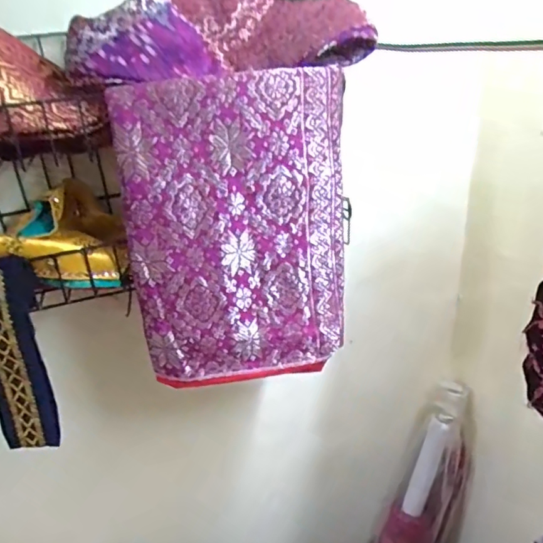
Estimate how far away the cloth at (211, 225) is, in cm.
48.0
